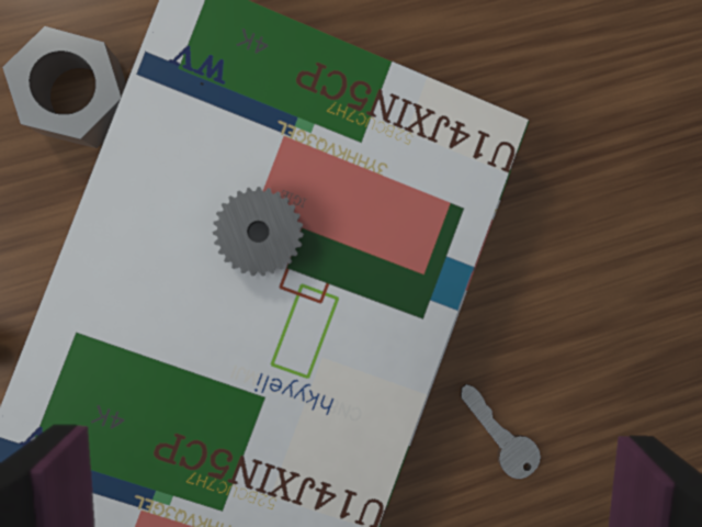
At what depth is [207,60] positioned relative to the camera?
8.41 inches

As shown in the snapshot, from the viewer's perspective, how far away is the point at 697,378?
0.275m

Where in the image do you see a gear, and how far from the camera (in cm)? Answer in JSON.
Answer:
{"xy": [240, 223], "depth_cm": 20.4}

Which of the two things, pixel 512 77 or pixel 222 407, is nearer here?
pixel 222 407

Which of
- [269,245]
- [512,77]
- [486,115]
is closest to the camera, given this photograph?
[269,245]

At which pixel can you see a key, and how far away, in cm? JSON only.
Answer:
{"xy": [507, 443], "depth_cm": 26.1}

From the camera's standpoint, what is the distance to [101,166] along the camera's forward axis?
0.688ft

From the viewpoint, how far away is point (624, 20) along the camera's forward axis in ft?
0.879

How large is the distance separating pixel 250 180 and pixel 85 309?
3.03 inches

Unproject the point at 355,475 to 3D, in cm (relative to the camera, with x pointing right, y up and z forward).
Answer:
(0.2, -8.3, 22.2)

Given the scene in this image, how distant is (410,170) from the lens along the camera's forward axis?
223 mm

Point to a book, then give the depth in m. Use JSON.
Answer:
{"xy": [289, 348], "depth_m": 0.219}

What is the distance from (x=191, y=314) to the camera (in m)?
0.214

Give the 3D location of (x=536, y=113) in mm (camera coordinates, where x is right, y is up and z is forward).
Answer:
(86, 69, 263)

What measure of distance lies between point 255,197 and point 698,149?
21.4cm

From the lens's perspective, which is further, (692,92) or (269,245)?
(692,92)

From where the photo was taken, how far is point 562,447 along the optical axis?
0.876ft

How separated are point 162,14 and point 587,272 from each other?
21.2 centimetres

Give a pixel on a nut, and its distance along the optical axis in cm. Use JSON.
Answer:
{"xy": [42, 75], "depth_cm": 22.7}

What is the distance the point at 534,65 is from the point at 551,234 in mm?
78

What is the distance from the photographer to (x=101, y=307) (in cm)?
21.0
